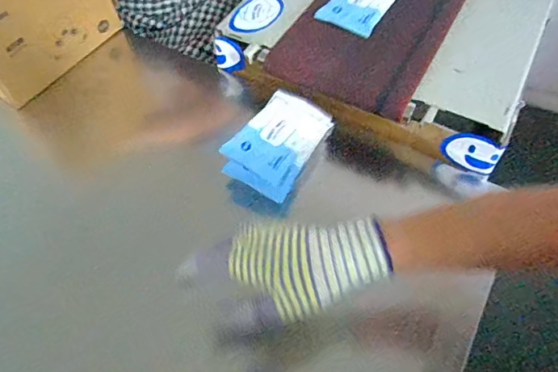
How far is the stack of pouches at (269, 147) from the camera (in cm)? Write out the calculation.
Endpoints: (301, 98), (246, 185)
Real size ≈ 13.5 cm
Size in the image = √((301 - 246)² + (185 - 98)²) = 103 px
Focal length ≈ 460 px
Distance = focal length × real size / size in the image = 460 × 13.5 / 103 = 60.3 cm
